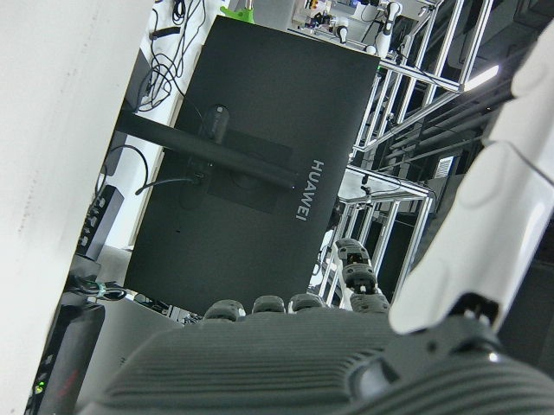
Q: distance from camera to the point at <81, 119> in inches? Answer in a sentence.
A: The picture puts the point at <81, 119> at a depth of 18.0 inches.
Q: The point at <249, 132> and the point at <141, 333>: which is further from the camera? Answer in a sentence.
A: Looking at the point at <249, 132> and the point at <141, 333>, the one further back is the point at <141, 333>.
Q: Of the point at <161, 344> and the point at <209, 118>, which sits deeper in the scene? Answer in a sentence.
A: Of the two, the point at <161, 344> and the point at <209, 118>, the farther is the point at <209, 118>.
Q: Between the point at <141, 333> and the point at <117, 379>, what's the distance in inches? Answer in a sentence.
A: The point at <141, 333> and the point at <117, 379> are 32.4 inches apart.
Q: How far back is the point at <360, 54> relative to the point at <117, 379>, as seen by the camera in inches? Answer in a sentence.
A: The distance from the camera to the point at <360, 54> minus the distance to the point at <117, 379> comes out to 24.8 inches.
